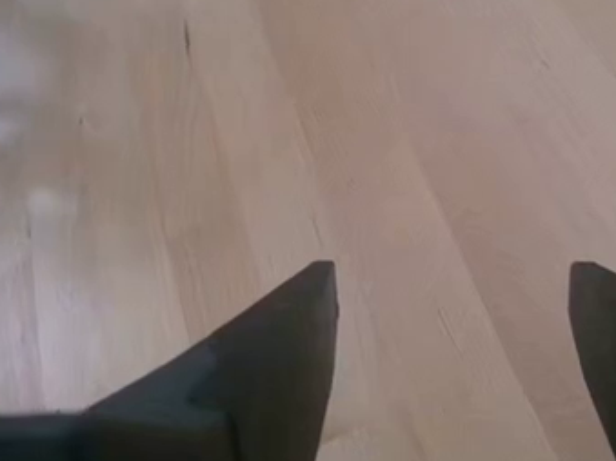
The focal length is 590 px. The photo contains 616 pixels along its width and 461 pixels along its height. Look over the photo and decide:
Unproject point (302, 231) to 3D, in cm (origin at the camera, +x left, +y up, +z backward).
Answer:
(0.1, 0.0, -28.2)

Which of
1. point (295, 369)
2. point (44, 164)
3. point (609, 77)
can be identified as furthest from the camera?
point (44, 164)

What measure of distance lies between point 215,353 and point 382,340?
0.180 metres

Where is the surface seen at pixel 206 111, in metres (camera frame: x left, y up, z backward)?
(0.055, 0.066, -0.338)

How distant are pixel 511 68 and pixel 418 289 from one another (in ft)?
0.351

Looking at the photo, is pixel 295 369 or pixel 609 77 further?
pixel 609 77

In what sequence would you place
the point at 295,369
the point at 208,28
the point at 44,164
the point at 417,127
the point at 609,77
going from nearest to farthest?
1. the point at 295,369
2. the point at 609,77
3. the point at 417,127
4. the point at 208,28
5. the point at 44,164

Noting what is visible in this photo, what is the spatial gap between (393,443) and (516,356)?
59 mm

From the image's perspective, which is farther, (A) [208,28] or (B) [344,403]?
(A) [208,28]

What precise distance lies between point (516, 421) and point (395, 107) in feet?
0.486

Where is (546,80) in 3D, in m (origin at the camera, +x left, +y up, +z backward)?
(-0.103, 0.065, -0.240)

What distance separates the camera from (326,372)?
0.319ft

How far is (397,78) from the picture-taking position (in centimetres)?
27.9

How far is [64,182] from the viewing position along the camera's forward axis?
1.245ft

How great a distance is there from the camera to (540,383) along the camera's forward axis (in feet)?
0.684

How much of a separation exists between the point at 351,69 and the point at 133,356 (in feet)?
0.585

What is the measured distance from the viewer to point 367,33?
29.7 cm

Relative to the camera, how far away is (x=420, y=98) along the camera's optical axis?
0.885 ft

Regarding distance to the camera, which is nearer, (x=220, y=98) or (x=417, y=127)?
(x=417, y=127)

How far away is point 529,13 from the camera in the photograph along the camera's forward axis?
0.253 meters

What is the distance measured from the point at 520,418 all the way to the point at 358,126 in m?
0.149

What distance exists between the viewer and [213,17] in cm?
35.9

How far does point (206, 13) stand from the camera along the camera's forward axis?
1.193ft
